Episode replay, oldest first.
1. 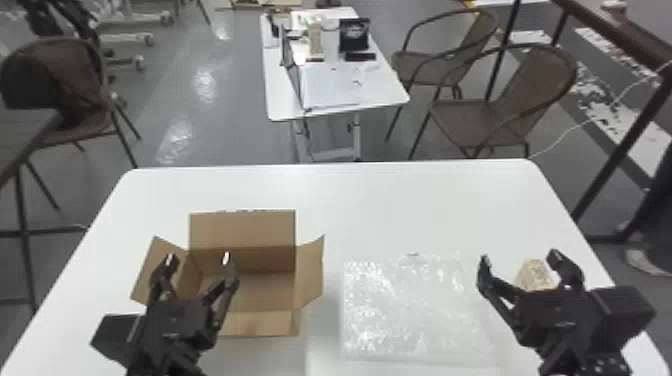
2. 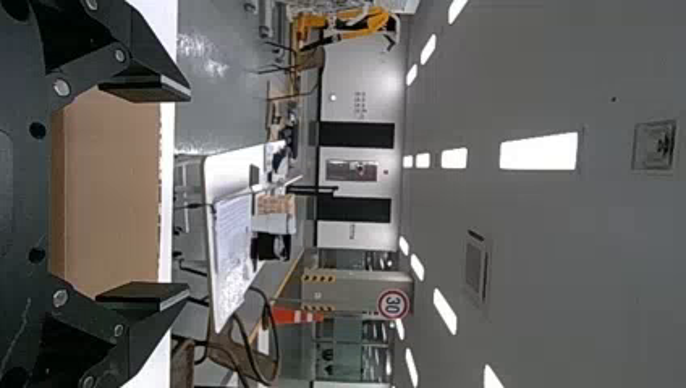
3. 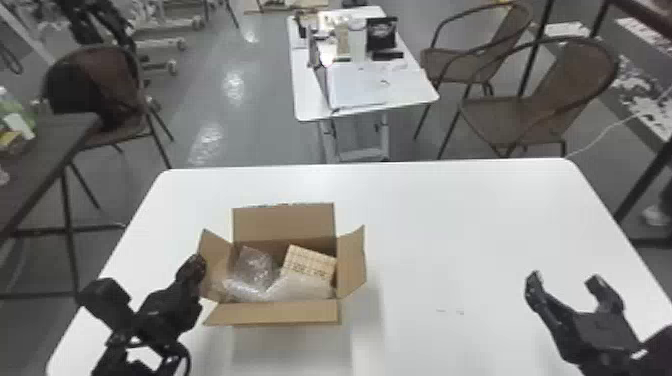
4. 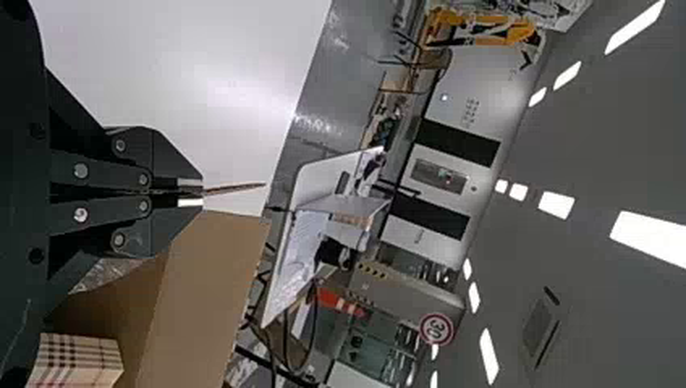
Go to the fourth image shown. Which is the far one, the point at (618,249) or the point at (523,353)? the point at (523,353)
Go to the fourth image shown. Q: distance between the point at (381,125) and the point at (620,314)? 3.41 m
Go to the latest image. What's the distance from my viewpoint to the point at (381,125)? 4.99 m
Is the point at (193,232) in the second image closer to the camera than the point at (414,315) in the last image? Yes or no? yes
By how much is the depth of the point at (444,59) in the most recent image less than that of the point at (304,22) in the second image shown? 1.84 m
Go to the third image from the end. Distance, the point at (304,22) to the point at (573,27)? 4.42 m
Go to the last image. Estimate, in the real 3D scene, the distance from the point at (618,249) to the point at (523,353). 1.63 m
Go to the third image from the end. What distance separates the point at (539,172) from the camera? 2.89 m
